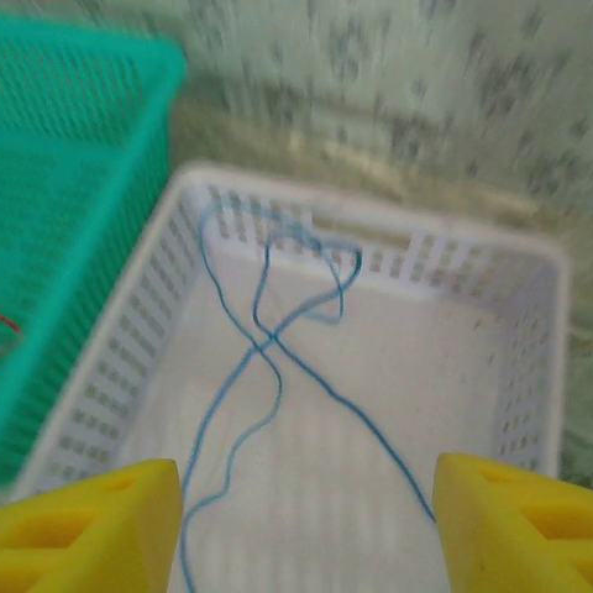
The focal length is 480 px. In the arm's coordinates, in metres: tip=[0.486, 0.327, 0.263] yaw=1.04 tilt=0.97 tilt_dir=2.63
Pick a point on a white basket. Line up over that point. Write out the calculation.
White basket: pixel (446, 345)
Going straight down, the gripper lands at: (320, 544)
Gap right in the picture ≈ 0.094 m
Gap up in the picture ≈ 0.126 m
Picture right, in the arm's axes = (cos(yaw), sin(yaw)) = (cos(1.04), sin(1.04)) = (0.506, 0.862)
Picture up, in the arm's axes = (-sin(yaw), cos(yaw)) = (-0.862, 0.506)
Move = gap right × picture right + gap up × picture up = 0.094 × (0.506, 0.862) + 0.126 × (-0.862, 0.506) = (-0.061, 0.145) m
Goal = tip + move = (0.486, 0.327) + (-0.061, 0.145) = (0.425, 0.472) m
Length of the move = √((-0.061)² + 0.145²) = 0.157 m
Lined up to begin with (within 0.02 m)? 0.157 ≥ 0.02, so no
